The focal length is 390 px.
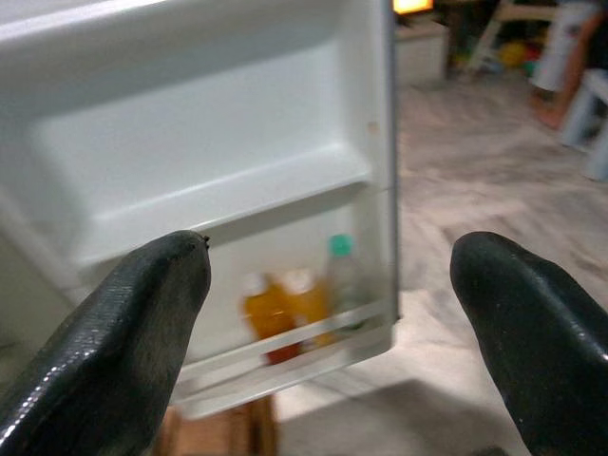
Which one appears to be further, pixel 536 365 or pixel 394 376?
pixel 394 376

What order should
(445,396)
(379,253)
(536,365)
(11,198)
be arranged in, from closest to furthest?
(536,365) < (11,198) < (379,253) < (445,396)

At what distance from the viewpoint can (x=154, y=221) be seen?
39.9 cm

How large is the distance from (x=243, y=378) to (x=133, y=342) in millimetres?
561

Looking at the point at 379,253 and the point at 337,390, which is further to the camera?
the point at 337,390

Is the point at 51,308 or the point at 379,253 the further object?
the point at 379,253

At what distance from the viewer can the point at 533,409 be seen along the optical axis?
0.073 m

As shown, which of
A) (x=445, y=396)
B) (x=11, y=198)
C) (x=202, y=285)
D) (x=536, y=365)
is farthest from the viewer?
(x=445, y=396)

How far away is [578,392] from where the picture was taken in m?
0.062

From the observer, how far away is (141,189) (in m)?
0.409

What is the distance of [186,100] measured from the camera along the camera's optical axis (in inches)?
14.59

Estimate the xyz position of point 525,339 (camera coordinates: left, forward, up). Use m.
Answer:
(-0.042, 0.074, -0.021)

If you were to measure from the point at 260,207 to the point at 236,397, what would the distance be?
1.133 feet

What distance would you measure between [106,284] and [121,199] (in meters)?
0.377

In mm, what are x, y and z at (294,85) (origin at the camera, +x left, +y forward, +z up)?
(13, 401, 148)

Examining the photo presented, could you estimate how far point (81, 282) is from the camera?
1.305 feet

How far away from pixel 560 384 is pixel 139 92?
0.379m

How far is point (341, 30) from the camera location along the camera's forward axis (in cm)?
37.8

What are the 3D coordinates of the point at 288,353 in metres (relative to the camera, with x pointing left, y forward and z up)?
(0.028, 0.570, -0.185)

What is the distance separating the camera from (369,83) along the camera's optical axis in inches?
14.95

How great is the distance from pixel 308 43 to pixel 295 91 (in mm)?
48

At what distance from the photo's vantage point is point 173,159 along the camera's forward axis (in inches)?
15.81

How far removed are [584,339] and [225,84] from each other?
37.1 cm
